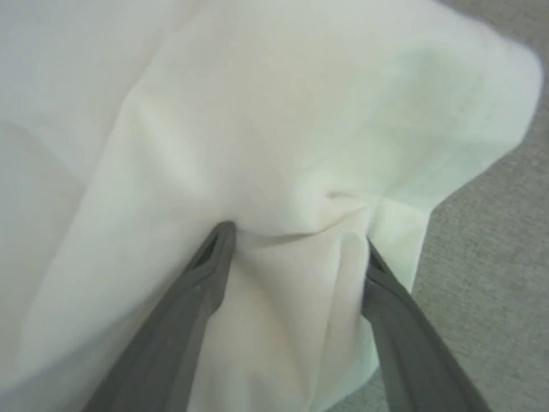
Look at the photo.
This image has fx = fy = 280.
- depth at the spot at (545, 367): 9.5 cm
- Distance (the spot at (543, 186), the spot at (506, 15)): 6.1 cm
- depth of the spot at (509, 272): 9.3 cm
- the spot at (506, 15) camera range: 9.2 cm
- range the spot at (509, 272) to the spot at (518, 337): 2.4 cm
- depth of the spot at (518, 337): 9.4 cm
